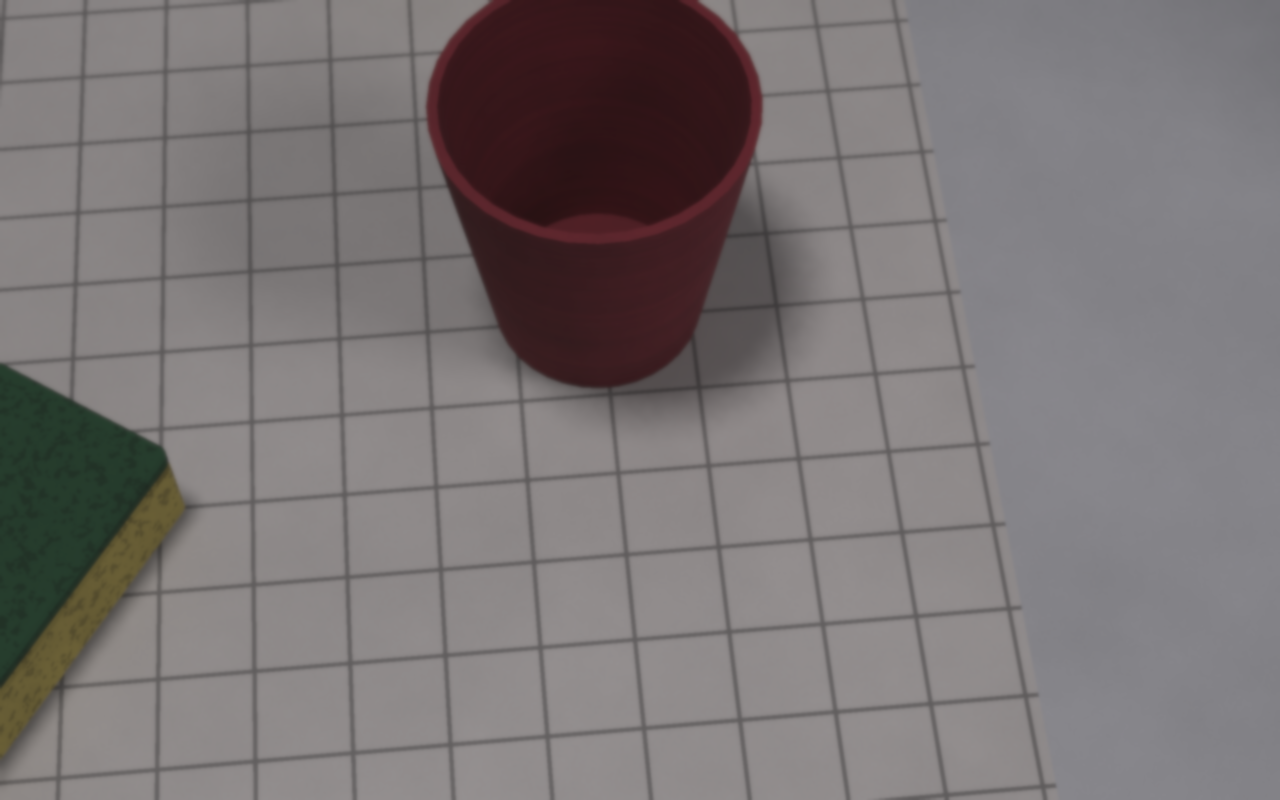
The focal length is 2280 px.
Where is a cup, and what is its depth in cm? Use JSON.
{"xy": [595, 162], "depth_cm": 67.5}
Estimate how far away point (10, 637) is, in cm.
58.9
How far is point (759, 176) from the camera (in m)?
0.705
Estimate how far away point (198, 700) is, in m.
0.617
